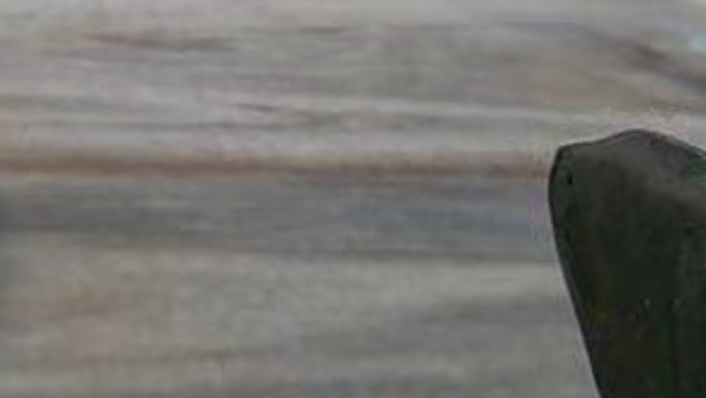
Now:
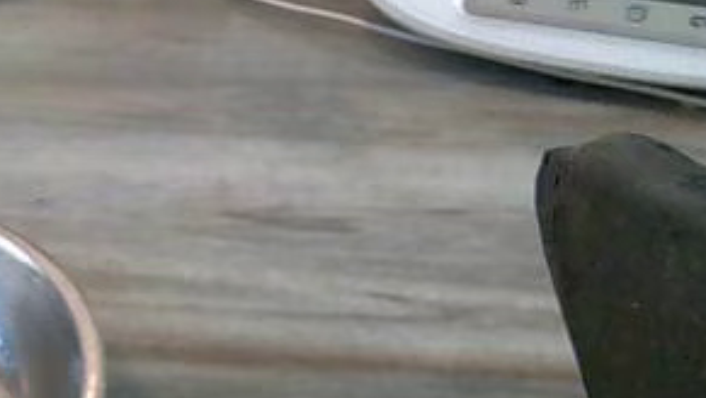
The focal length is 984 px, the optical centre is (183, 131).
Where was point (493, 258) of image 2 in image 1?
[364, 69]
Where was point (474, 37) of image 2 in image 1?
out of view
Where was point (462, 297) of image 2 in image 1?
[330, 105]
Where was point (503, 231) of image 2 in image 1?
[377, 45]
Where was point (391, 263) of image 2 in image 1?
[262, 77]
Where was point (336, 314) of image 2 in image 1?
[202, 124]
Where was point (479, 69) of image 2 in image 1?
out of view
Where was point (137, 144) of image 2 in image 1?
out of view
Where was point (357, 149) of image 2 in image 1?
out of view
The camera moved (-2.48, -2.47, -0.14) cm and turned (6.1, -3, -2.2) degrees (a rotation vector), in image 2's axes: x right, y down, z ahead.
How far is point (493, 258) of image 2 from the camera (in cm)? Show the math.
Match in image 1: (364, 69)
Lens distortion: small
Corrected for the turn = (364, 69) rotated by (-6.1, 3, 2.2) degrees = (418, 182)
Parallax in y = 182 - 258 = -76 px
Pixels from centre = 182 - 131 = 51 px
Depth = (focal length * move down - pixels from centre * move ahead) / parallax = (984 * (-2.47) - 51 * (-0.14)) / (-76) = (-2430.48 - (-7.14)) / (-76) = -2423.34 / (-76) = 31.9 cm
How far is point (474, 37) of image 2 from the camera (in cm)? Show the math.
Match in image 1: out of view, so can't triangulate
Estimated depth: about 42.3 cm
